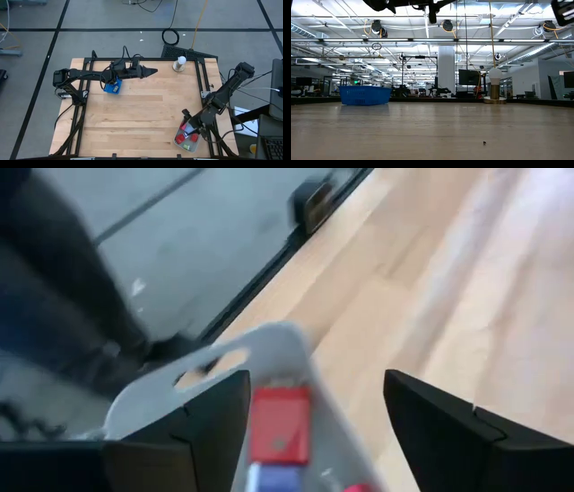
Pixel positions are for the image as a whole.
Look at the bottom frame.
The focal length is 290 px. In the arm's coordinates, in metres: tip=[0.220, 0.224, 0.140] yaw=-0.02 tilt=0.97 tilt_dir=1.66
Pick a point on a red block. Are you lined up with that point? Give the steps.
Red block: pixel (279, 425)
Where the gripper would land if lowered straight down: (329, 457)
Gap right in the picture ≈ -0.035 m
Gap up in the picture ≈ 0.019 m
Picture right, in the arm's axes = (cos(yaw), sin(yaw)) = (cos(-0.02), sin(-0.02)) = (1.000, -0.020)
Picture up, in the arm's axes = (-sin(yaw), cos(yaw)) = (0.020, 1.000)
Move = gap right × picture right + gap up × picture up = -0.035 × (1.000, -0.020) + 0.019 × (0.020, 1.000) = (-0.035, 0.020) m
Goal = tip + move = (0.220, 0.224) + (-0.035, 0.020) = (0.185, 0.244) m
Distance to move = √((-0.035)² + 0.020²) = 0.040 m
Lined up (within 0.02 m)? 0.040 ≥ 0.02, so no
